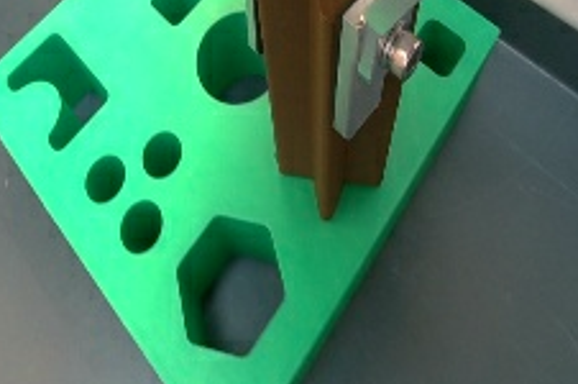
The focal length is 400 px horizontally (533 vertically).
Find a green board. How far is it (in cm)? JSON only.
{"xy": [116, 108], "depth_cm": 23.2}
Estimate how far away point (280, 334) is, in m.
0.183
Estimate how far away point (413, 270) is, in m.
0.238
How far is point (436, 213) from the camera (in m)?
0.250
